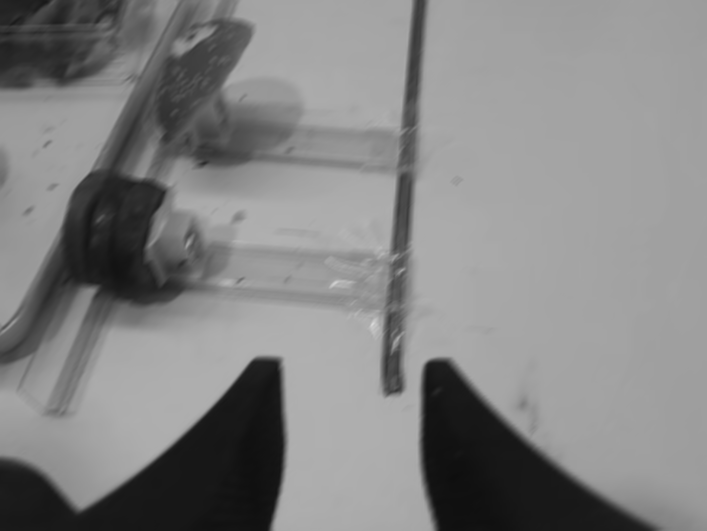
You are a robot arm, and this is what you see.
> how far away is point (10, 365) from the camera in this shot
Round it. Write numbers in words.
Thirty-one centimetres
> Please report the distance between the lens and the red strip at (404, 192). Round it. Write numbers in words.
Thirty-eight centimetres
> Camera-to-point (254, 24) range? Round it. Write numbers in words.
Forty-eight centimetres
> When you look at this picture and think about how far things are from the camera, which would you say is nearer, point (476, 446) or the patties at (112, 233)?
Point (476, 446)
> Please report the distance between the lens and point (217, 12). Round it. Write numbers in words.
Forty-nine centimetres
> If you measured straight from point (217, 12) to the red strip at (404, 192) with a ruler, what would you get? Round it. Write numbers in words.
Twenty-five centimetres
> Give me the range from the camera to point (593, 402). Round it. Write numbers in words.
Thirty centimetres
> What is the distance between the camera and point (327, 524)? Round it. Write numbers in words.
Twenty-seven centimetres
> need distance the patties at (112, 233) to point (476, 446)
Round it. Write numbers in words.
Twenty-five centimetres
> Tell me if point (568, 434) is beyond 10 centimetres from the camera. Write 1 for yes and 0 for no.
1
